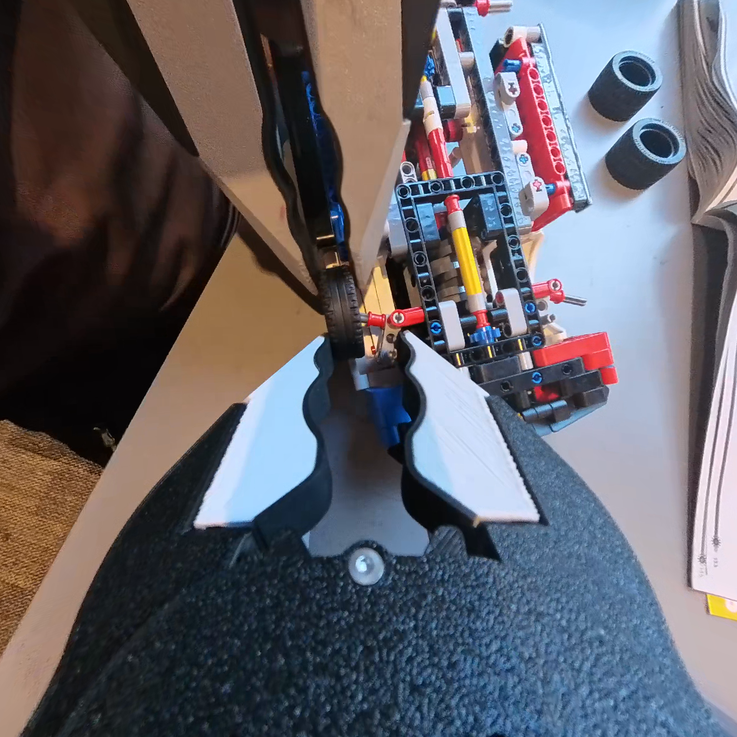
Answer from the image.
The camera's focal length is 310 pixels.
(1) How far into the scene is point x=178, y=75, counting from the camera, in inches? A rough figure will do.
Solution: 3 inches
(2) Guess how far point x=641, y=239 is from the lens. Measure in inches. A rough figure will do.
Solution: 9 inches
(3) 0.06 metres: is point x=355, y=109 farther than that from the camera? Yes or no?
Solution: yes
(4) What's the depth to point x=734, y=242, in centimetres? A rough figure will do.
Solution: 20 centimetres
